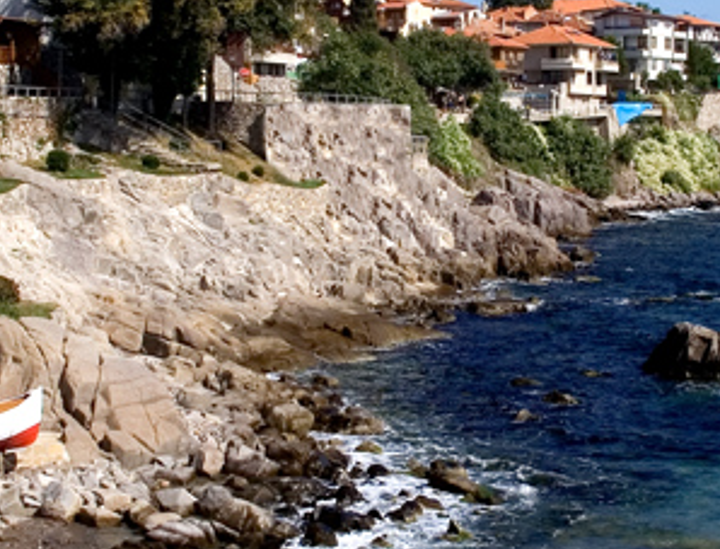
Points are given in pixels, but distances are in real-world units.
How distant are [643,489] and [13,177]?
2271 cm

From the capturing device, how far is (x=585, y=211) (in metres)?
76.4

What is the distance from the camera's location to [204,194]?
4828 cm

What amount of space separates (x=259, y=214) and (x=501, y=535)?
84.5ft

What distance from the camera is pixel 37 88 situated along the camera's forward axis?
1937 inches

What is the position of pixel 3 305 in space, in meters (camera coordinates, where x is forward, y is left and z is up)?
(32.86, 8.52, -0.74)

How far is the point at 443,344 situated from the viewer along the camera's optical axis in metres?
42.9

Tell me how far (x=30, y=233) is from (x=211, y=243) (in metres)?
7.88

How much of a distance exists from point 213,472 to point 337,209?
1069 inches

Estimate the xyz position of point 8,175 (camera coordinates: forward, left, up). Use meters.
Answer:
(42.25, 10.84, 3.07)

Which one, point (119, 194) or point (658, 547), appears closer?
point (658, 547)

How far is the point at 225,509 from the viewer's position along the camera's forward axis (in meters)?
25.8

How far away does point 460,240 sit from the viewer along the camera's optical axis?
59664 millimetres

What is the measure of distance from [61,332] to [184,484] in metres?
5.78

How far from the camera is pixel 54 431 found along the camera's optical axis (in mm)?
28951

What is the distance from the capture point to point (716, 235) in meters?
75.6

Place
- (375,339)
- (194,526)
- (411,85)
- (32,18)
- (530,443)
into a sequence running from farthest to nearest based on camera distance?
(411,85)
(32,18)
(375,339)
(530,443)
(194,526)

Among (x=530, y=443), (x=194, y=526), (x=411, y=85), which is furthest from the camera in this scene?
(x=411, y=85)

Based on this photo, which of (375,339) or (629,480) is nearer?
(629,480)

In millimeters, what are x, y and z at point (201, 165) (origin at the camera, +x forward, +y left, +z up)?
(49902, 5809, 4010)

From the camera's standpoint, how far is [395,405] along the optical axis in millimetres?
35283

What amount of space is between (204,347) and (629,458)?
1244 cm

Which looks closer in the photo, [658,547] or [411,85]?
[658,547]
